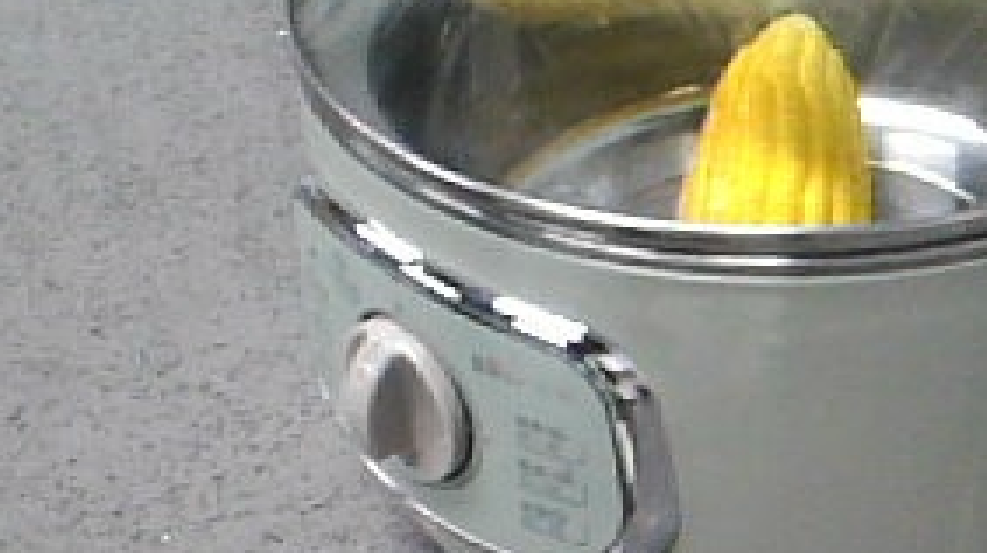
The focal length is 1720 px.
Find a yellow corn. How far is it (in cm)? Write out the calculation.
Position in the image: (778, 131)
Edges: (704, 125), (858, 119)
Span in the image = √((858 − 704)² + (125 − 119)²) = 154 px
Actual span ≈ 4.0 cm
Depth = focal length × actual span / span in the image = 1720 × 4.0 / 154 = 44.7 cm
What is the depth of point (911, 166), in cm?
49.2
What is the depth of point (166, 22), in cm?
68.8
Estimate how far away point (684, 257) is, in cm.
32.8
